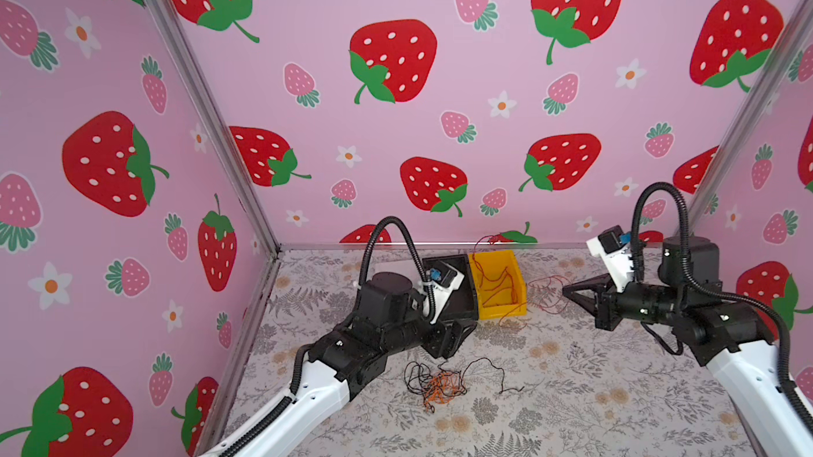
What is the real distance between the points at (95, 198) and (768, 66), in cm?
126.1
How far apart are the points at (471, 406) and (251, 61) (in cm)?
85.2
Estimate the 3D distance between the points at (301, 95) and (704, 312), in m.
0.895
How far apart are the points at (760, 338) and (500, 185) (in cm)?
74.4
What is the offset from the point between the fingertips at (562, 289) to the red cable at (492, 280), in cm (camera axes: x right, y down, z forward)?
-7.9, -2.2, 43.0
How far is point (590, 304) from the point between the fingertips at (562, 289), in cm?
5.3
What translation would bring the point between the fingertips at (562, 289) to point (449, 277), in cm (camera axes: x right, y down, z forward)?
-19.0, -2.0, -7.6
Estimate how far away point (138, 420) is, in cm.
72.7
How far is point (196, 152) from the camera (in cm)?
92.1
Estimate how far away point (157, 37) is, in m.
0.801
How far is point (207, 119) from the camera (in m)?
0.927
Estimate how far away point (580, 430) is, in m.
0.893
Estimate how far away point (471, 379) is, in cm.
96.7
